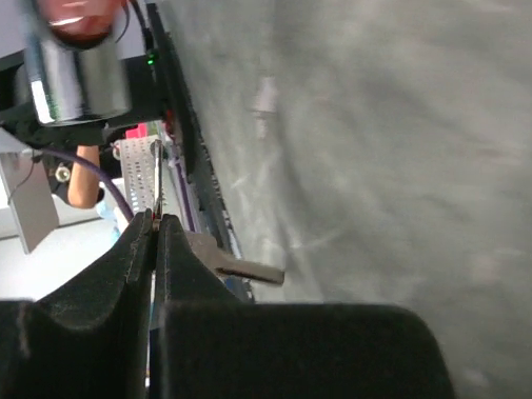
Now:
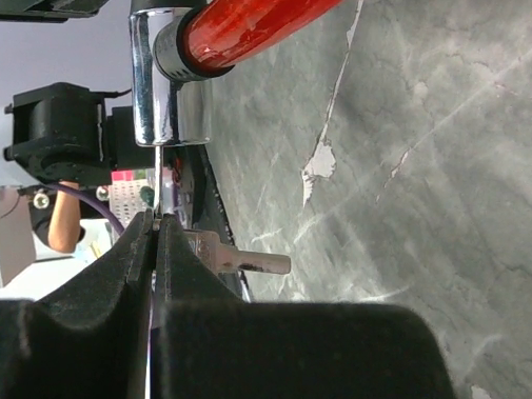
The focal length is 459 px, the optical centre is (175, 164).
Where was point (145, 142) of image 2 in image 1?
moved
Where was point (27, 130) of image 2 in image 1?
[11, 95]
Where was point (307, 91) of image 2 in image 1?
[247, 17]
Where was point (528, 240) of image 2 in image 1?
[436, 163]
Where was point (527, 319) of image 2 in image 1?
[442, 257]
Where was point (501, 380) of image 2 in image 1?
hidden
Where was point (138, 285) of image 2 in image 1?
on the gripper
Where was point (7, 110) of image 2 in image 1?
out of view
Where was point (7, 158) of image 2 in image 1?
out of view
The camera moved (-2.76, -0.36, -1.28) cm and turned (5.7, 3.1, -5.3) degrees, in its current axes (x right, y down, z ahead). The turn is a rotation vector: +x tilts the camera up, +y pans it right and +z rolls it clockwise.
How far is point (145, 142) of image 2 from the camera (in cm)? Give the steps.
Same point in image 1: it moved, so can't triangulate
Depth: about 13.5 cm
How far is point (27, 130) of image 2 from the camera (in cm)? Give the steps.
Same point in image 1: (11, 95)
Lens distortion: small
Without the rotation = (11, 95) rotated by (-5.7, -3.1, 5.3) degrees = (-10, 124)
Disparity in x = -10 - 27 = -37 px
Pixels from centre = -10 - 175 = -185 px
Depth = (focal length * move right - pixels from centre * move ahead) / disparity = (459 * (-2.76) - (-185) * (-1.28)) / (-37) = (-1266.84 - 236.8) / (-37) = -1503.64 / (-37) = 40.6 cm
